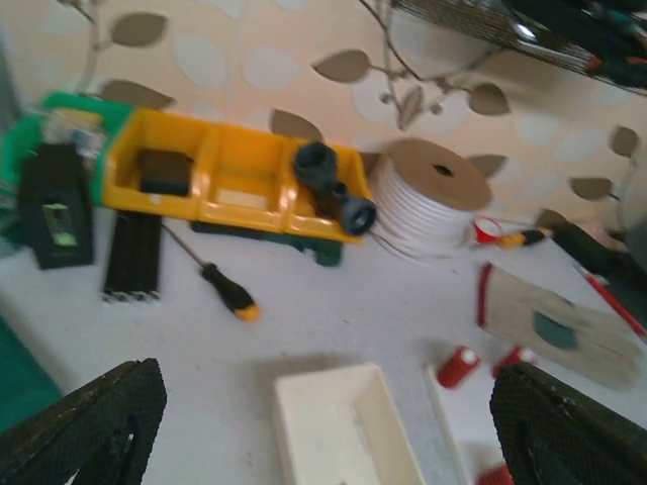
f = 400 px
How far apart, point to point, are point [27, 165] and the tray located at [344, 429]?
a: 78.3 cm b: 139.3 cm c: 247.7 cm d: 44.1 cm
-> d
Tell me the distance from the viewpoint to the tray located at [344, 429].
a: 17.1 cm b: 41.4 cm c: 64.4 cm d: 26.6 cm
-> b
Point [550, 76] vs point [229, 401]: how much deeper into the scene is the first?
a: 13.1 cm b: 7.8 cm c: 22.1 cm d: 37.3 cm
-> c
I need to know which of point [192, 389] and point [105, 142] is farther from the camera.
a: point [192, 389] b: point [105, 142]
-> b
